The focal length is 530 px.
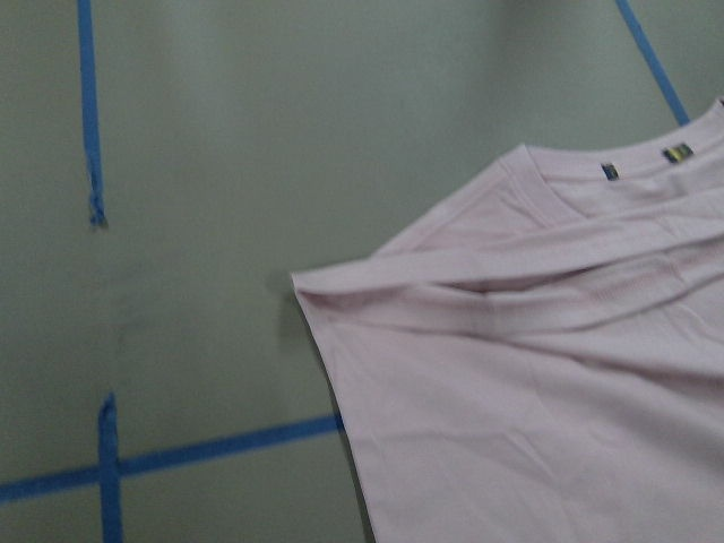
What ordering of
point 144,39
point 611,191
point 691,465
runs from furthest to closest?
point 144,39, point 611,191, point 691,465

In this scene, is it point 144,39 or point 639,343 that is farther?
point 144,39

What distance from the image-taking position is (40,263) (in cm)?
31.1

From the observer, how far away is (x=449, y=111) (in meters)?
0.360

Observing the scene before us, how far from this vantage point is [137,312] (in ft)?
0.993

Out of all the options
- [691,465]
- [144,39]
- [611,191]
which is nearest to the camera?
[691,465]

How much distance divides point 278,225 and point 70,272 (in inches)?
4.90

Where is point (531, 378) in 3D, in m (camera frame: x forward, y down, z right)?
(0.298, 0.059, 0.096)

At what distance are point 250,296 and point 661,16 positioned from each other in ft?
1.218

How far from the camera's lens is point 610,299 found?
0.317 metres

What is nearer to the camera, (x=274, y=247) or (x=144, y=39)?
(x=274, y=247)

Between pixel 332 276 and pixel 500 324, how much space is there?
0.103 meters

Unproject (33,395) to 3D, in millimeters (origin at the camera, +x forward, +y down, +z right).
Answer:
(285, 66, -179)

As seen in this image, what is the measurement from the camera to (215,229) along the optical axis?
322 mm

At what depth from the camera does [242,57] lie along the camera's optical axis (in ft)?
1.210

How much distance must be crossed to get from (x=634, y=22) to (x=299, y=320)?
337mm

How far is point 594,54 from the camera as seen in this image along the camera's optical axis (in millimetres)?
382

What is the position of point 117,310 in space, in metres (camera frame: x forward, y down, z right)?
(0.303, 0.021, -0.141)

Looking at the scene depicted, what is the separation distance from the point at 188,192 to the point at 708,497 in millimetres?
344

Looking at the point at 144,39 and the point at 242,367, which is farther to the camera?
the point at 144,39

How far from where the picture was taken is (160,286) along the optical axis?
30.8 centimetres

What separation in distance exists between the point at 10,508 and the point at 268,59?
310mm

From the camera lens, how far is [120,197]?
327 mm
